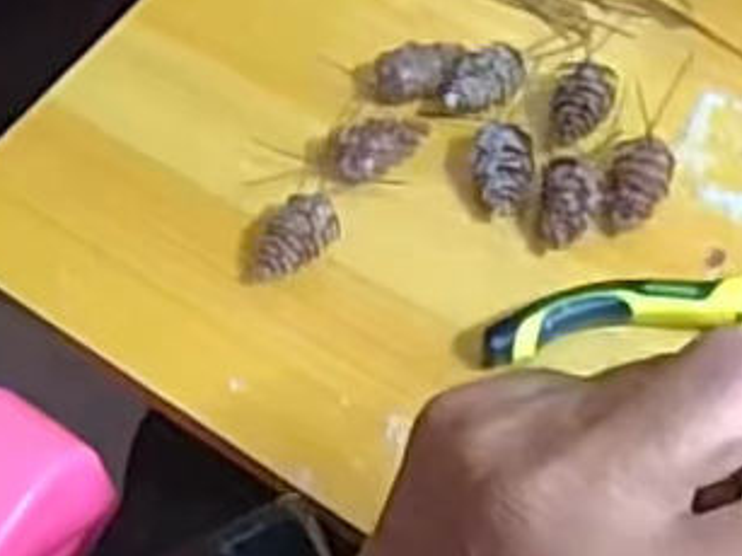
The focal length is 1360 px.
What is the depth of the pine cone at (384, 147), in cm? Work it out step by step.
Edge pixels: (329, 163), (426, 131)
Real size ≈ 3.8 cm
Apparent size = √((426 − 329)² + (163 − 131)²) = 102 px
Distance = focal length × real size / apparent size = 1360 × 3.8 / 102 = 50.7 cm
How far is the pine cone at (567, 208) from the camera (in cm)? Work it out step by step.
Edge pixels: (574, 155), (560, 250)
Real size ≈ 3.5 cm
Apparent size = √((574 − 560)² + (250 − 155)²) = 96 px
Distance = focal length × real size / apparent size = 1360 × 3.5 / 96 = 49.6 cm
